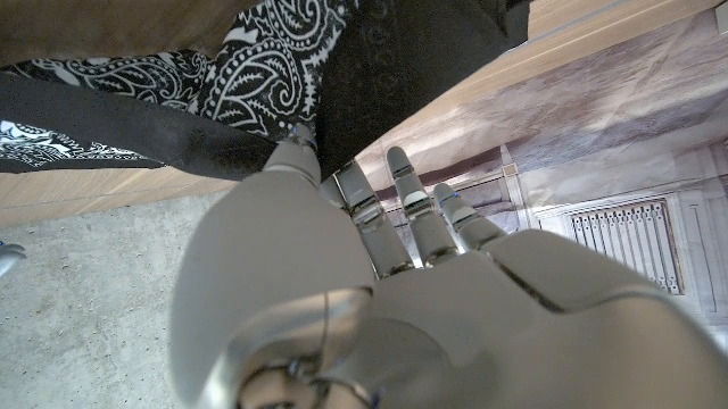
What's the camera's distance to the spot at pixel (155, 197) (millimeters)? 726 mm.
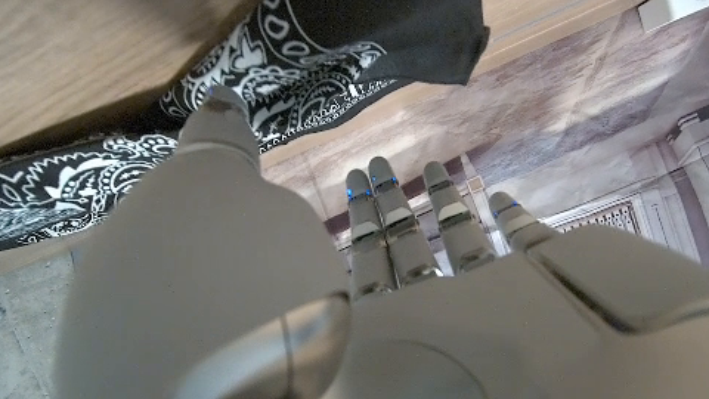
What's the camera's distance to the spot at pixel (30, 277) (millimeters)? 772 mm.
